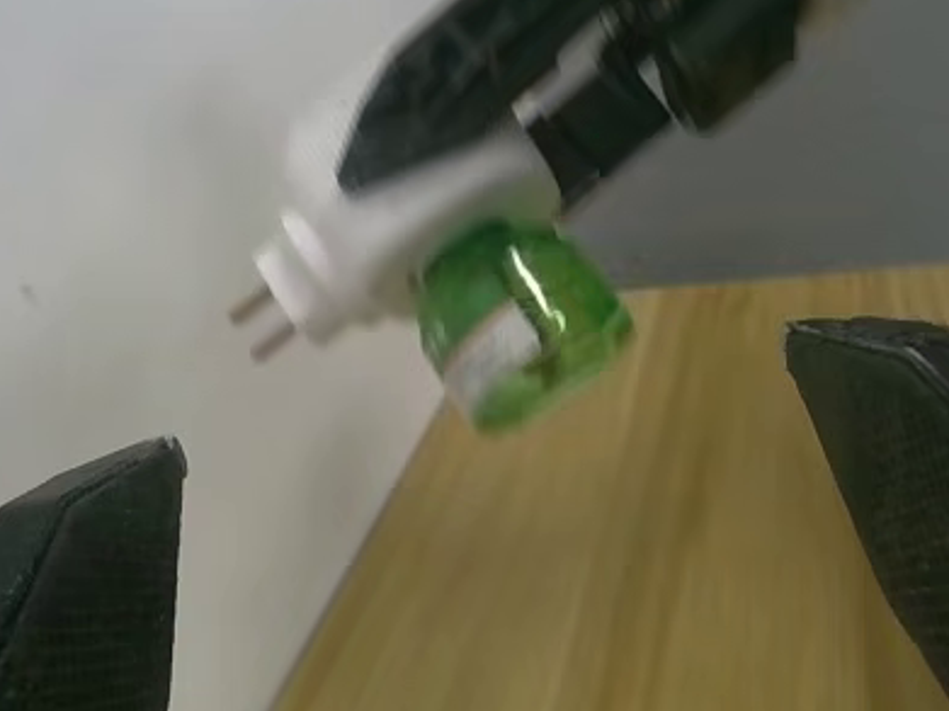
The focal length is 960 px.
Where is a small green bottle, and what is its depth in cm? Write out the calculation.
Location: (520, 316)
Endpoints: (460, 241), (567, 394)
Span in the image = sqrt((567 - 460)^2 + (394 - 241)^2) = 187 px
Real span: about 3.9 cm
Depth = focal length * real span / span in the image = 960 * 3.9 / 187 = 20.0 cm
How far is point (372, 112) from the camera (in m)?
0.192
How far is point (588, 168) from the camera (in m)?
0.240
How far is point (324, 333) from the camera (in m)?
0.214
